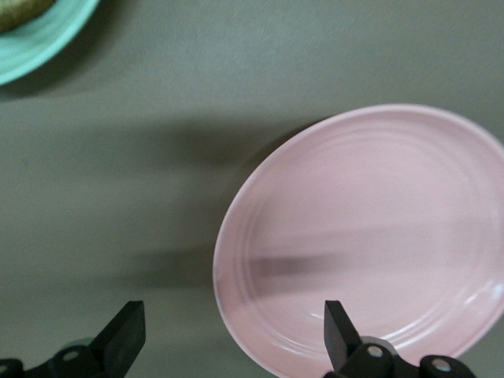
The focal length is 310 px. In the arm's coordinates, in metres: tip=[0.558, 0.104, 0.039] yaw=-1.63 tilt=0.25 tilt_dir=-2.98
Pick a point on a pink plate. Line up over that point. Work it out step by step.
Pink plate: at (373, 213)
Where the gripper would land: (235, 275)
Error right in the image ≈ 0.092 m
Error up in the image ≈ 0.034 m
Image right, in the arm's axes = (cos(yaw), sin(yaw)) = (cos(-1.63), sin(-1.63)) = (-0.059, -0.998)
Image up, in the arm's axes = (-sin(yaw), cos(yaw)) = (0.998, -0.059)
Move = error right × image right + error up × image up = 0.092 × (-0.059, -0.998) + 0.034 × (0.998, -0.059) = (0.029, -0.094) m
Goal = tip + move = (0.558, 0.104) + (0.029, -0.094) = (0.587, 0.010) m
Distance to move = √(0.029² + (-0.094)²) = 0.098 m
Lined up before the move (within 0.02 m)? 0.098 ≥ 0.02, so no
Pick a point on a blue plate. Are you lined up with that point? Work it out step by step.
Blue plate: at (27, 46)
Where the gripper would land: (235, 275)
Error right in the image ≈ -0.096 m
Error up in the image ≈ 0.133 m
Image right, in the arm's axes = (cos(yaw), sin(yaw)) = (cos(-1.63), sin(-1.63)) = (-0.059, -0.998)
Image up, in the arm's axes = (-sin(yaw), cos(yaw)) = (0.998, -0.059)
Move = error right × image right + error up × image up = -0.096 × (-0.059, -0.998) + 0.133 × (0.998, -0.059) = (0.138, 0.088) m
Goal = tip + move = (0.558, 0.104) + (0.138, 0.088) = (0.696, 0.192) m
Distance to move = √(0.138² + 0.088²) = 0.164 m
Lined up (within 0.02 m)? 0.164 ≥ 0.02, so no
